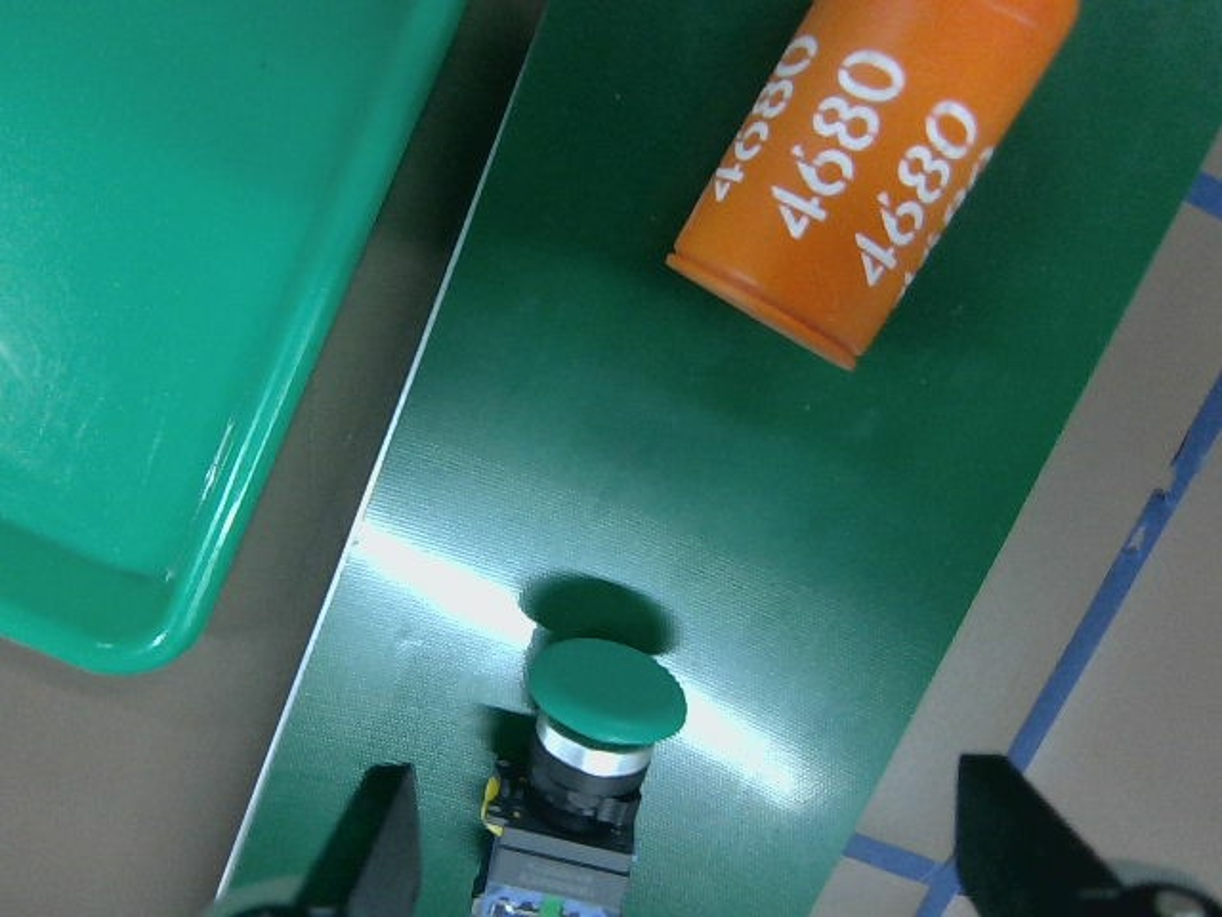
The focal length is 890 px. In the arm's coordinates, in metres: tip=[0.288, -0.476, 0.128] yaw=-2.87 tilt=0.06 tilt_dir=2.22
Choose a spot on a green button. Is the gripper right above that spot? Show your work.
Green button: at (600, 688)
Where the gripper would land: (658, 657)
Gap right in the image ~ -0.014 m
Gap up in the image ~ -0.003 m
Image right, in the arm's axes = (cos(yaw), sin(yaw)) = (cos(-2.87), sin(-2.87)) = (-0.963, -0.268)
Image up, in the arm's axes = (-sin(yaw), cos(yaw)) = (0.268, -0.963)
Move = gap right * image right + gap up * image up = -0.014 * (-0.963, -0.268) + (-0.003) * (0.268, -0.963) = (0.013, 0.007) m
Target = tip + move = (0.288, -0.476) + (0.013, 0.007) = (0.301, -0.469) m
Distance to move = sqrt(0.013**2 + 0.007**2) = 0.015 m
Lined up (within 0.02 m)? 0.015 < 0.02, so yes
